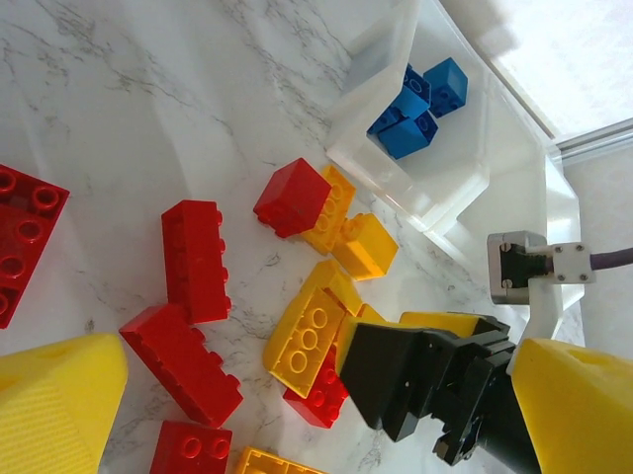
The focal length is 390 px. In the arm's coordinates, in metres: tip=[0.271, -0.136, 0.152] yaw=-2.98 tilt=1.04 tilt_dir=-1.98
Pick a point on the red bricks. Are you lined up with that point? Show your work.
Red bricks: pixel (193, 259)
Going straight down, the gripper lands at: (154, 352)
Gap right in the picture ≈ 0.013 m
Gap up in the picture ≈ 0.045 m
Picture right, in the arm's axes = (cos(yaw), sin(yaw)) = (cos(-2.98), sin(-2.98)) = (-0.987, -0.161)
Picture up, in the arm's axes = (-sin(yaw), cos(yaw)) = (0.161, -0.987)
Move = gap right · picture right + gap up · picture up = 0.013 · (-0.987, -0.161) + 0.045 · (0.161, -0.987) = (-0.006, -0.047) m
Target = tip + move = (0.271, -0.136) + (-0.006, -0.047) = (0.265, -0.183) m
Distance to move = √((-0.006)² + (-0.047)²) = 0.047 m
Lined up (within 0.02 m)? 0.047 ≥ 0.02, so no
